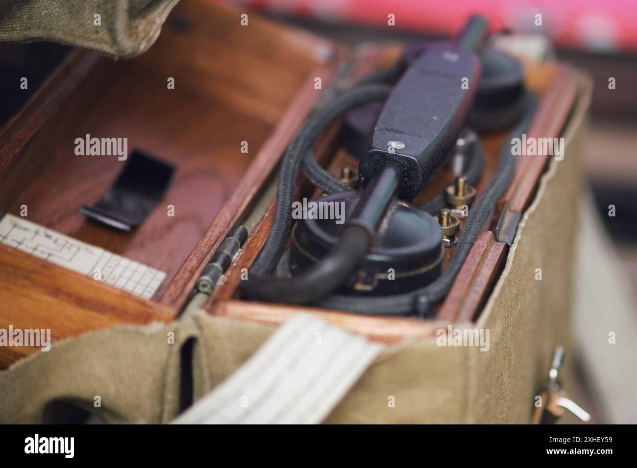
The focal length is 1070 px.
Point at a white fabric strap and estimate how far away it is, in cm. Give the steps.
Position in the image: (288, 377)
Endpoints: (173, 423), (379, 344)
Apparent span = sqrt((379 - 173)^2 + (423 - 344)^2) = 221 px
True span: about 10.5 cm
Depth = focal length * true span / apparent span = 1070 * 10.5 / 221 = 50.8 cm
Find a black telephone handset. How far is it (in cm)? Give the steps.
Position in the image: (426, 110)
Endpoints: (365, 185), (481, 17)
Apparent span = sqrt((481 - 365)^2 + (185 - 17)^2) = 204 px
True span: about 12.3 cm
Depth = focal length * true span / apparent span = 1070 * 12.3 / 204 = 64.5 cm
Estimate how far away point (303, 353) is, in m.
0.513
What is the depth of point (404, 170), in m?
0.603
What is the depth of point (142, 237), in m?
0.699
